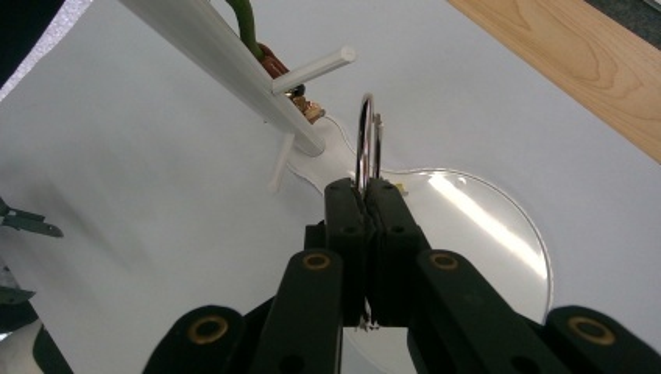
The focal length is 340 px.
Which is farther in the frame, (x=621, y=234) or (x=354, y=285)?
(x=621, y=234)

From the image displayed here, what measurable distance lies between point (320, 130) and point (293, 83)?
0.144 meters

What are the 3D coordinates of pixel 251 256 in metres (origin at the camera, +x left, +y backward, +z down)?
(0.071, -0.309, 0.064)

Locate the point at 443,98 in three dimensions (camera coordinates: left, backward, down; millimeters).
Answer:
(-97, -289, -75)

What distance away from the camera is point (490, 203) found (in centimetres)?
26.8

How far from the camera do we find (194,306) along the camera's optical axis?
0.315m

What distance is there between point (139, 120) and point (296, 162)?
183 millimetres

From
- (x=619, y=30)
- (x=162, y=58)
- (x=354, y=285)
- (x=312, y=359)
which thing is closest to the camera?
(x=312, y=359)

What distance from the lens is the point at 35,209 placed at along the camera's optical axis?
366 millimetres

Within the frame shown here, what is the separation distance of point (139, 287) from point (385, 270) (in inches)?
12.95

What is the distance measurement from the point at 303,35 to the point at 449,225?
22.0cm

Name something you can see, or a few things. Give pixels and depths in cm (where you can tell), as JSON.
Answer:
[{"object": "metal ring", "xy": [367, 144]}, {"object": "free peg", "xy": [312, 72], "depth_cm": 14.9}]

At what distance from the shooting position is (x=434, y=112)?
0.950 ft

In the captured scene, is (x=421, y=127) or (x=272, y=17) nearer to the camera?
(x=421, y=127)

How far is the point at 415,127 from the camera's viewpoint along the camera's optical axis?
0.291 m

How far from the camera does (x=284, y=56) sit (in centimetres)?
32.5

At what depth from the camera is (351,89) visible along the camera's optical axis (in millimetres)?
307

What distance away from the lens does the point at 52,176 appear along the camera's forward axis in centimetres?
36.6
